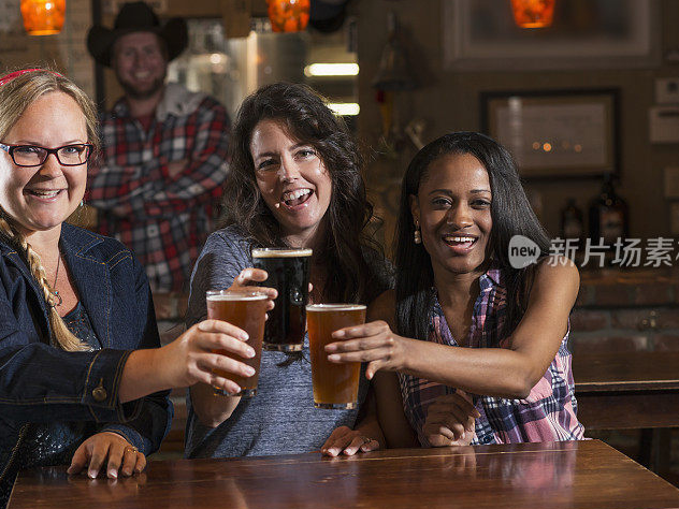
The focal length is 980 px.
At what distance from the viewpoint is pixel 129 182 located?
515cm

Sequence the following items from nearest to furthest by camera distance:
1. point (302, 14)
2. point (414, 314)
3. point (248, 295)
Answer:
1. point (248, 295)
2. point (414, 314)
3. point (302, 14)

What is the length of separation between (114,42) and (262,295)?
3.90 meters

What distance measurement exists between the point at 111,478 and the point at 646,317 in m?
2.51

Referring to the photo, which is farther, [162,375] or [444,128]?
[444,128]

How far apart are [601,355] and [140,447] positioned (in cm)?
185

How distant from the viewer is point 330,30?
545cm

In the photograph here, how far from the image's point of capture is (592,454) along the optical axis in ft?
5.62

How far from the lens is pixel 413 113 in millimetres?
5497

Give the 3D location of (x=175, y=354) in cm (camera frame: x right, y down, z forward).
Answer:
(-24, 15, 143)

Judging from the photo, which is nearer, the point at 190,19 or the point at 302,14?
the point at 302,14

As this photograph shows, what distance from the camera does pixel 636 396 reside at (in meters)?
2.62

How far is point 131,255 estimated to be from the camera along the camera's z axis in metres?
1.94

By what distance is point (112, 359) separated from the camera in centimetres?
150

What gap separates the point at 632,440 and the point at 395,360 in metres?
2.50

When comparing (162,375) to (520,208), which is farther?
(520,208)

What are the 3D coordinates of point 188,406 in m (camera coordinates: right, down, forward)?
(-0.31, 0.31, 2.03)

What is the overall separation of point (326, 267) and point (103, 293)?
20.0 inches

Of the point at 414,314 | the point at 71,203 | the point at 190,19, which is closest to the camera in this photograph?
the point at 71,203

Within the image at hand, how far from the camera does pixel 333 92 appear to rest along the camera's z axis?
5506mm

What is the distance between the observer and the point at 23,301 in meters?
1.67

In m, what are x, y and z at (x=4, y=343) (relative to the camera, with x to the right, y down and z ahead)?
(-0.52, 0.14, 1.52)

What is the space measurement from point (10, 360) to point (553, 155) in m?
4.43
